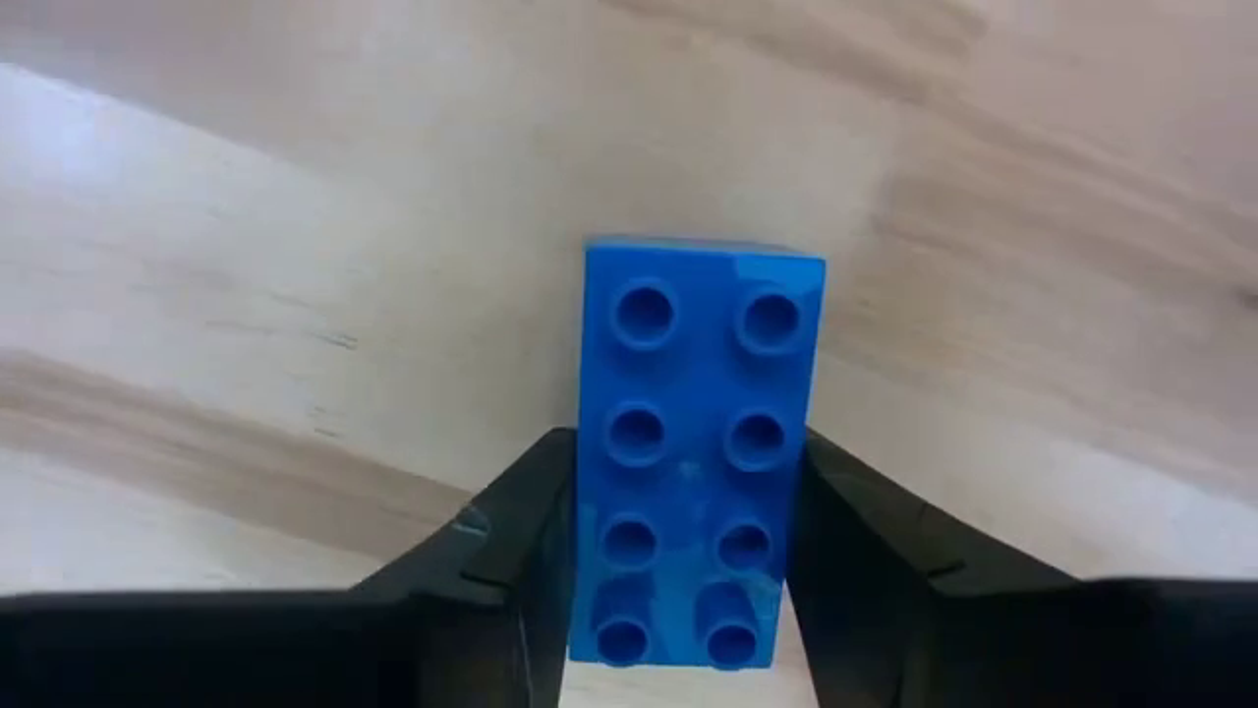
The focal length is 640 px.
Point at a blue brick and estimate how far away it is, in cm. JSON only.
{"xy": [700, 307], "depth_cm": 8.7}
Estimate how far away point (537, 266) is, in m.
0.110
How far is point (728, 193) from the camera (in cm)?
10.7
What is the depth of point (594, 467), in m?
0.091
